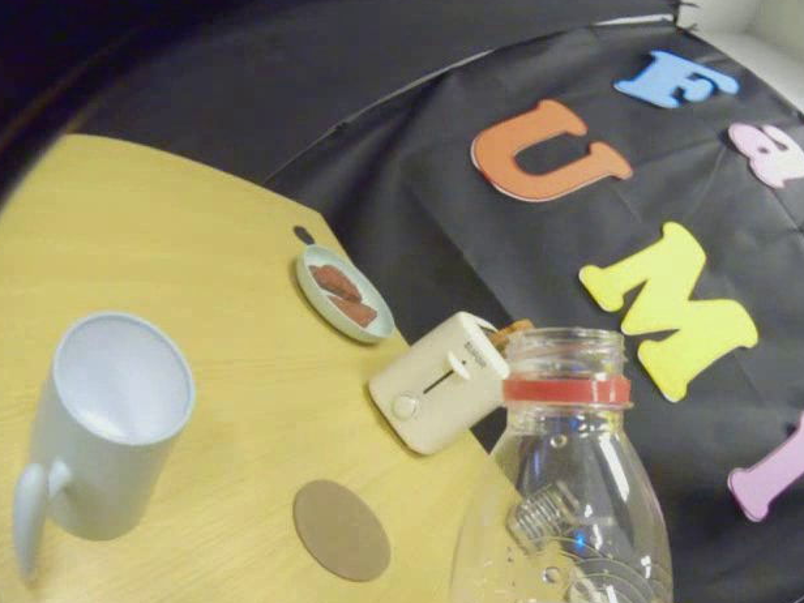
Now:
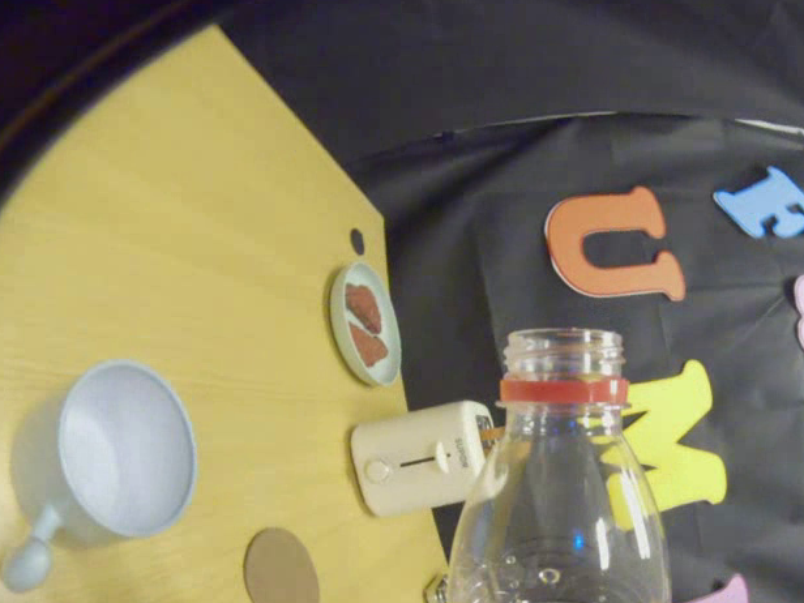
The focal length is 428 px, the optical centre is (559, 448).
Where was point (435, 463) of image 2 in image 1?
[455, 375]
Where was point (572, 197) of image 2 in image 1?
[485, 129]
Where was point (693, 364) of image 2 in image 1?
[671, 226]
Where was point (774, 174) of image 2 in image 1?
[660, 55]
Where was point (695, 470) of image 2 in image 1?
[716, 321]
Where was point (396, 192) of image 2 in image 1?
[321, 187]
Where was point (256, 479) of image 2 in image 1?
[286, 440]
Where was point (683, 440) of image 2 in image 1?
[693, 295]
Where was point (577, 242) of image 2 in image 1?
[509, 162]
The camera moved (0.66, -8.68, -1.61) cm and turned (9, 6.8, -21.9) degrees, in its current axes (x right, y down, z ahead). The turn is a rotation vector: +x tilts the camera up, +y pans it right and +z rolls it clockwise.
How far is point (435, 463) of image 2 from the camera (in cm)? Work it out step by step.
In image 1: (455, 375)
Lens distortion: too large to triangulate
Estimated depth ≈ 47.3 cm
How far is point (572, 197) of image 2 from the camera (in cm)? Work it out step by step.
In image 1: (485, 129)
Lens distortion: too large to triangulate
Estimated depth ≈ 80.8 cm
